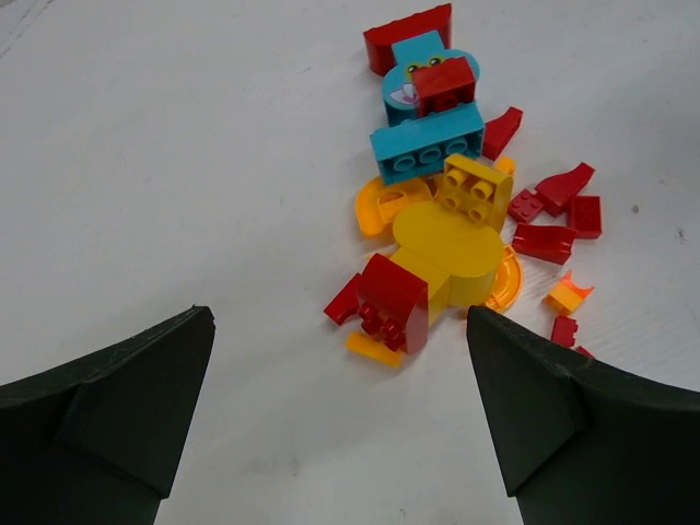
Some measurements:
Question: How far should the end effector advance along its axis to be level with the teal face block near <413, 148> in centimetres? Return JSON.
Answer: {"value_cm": 12.3}

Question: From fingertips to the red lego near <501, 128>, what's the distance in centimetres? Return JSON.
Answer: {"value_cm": 18.9}

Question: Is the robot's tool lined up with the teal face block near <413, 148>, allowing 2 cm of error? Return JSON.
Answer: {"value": false}

